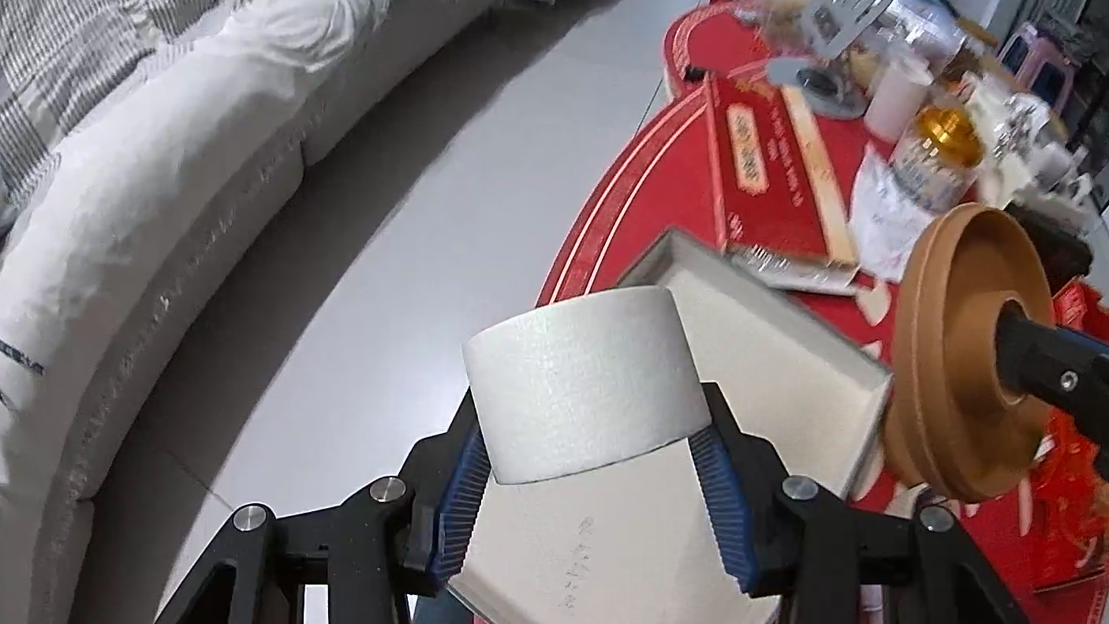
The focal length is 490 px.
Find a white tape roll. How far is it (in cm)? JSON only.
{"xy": [585, 379], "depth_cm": 8.7}
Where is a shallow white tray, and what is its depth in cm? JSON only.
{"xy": [652, 588], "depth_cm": 24.4}
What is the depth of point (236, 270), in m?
0.843
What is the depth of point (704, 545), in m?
0.260
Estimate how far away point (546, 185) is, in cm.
104.8
